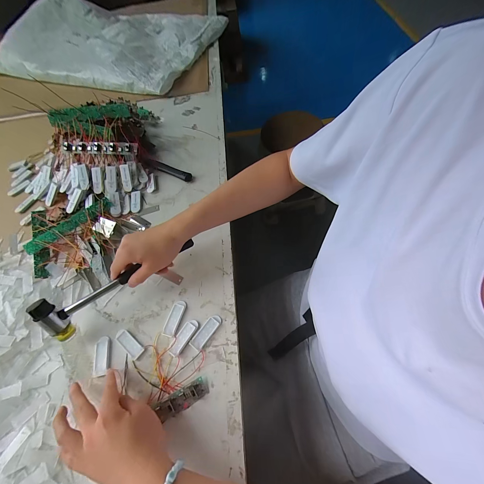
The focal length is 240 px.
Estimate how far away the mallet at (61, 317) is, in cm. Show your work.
Endpoints: (26, 311), (194, 244)
Real size ≈ 29.5 cm
Apparent size = √((194 − 26)² + (311 − 244)²) = 181 px
Distance = focal length × real size / apparent size = 240 × 29.5 / 181 = 39.1 cm
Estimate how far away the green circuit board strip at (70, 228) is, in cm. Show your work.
Endpoints: (24, 250), (108, 203)
Real size ≈ 19.6 cm
Apparent size = √((108 − 24)² + (250 − 203)²) = 96 px
Distance = focal length × real size / apparent size = 240 × 19.6 / 96 = 49.0 cm
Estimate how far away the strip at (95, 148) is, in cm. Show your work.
Endpoints: (62, 147), (138, 148)
Real size ≈ 16.8 cm
Apparent size = √((138 − 62)² + (148 − 147)²) = 76 px
Distance = focal length × real size / apparent size = 240 × 16.8 / 76 = 53.1 cm
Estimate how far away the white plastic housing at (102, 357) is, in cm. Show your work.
Endpoints: (104, 336), (100, 377)
Real size ≈ 6.4 cm
Apparent size = √((104 − 100)² + (377 − 336)²) = 41 px
Distance = focal length × real size / apparent size = 240 × 6.4 / 41 = 37.5 cm
